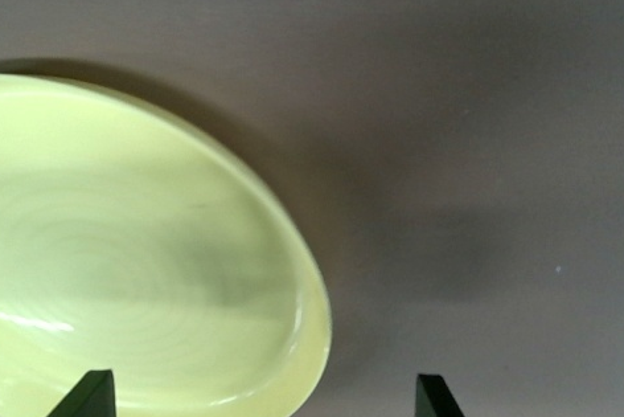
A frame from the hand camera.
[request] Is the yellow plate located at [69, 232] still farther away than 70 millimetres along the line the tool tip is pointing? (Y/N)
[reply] N
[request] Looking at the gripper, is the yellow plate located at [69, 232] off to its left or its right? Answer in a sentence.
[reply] In the photo, the yellow plate located at [69, 232] is found to the left of the gripper.
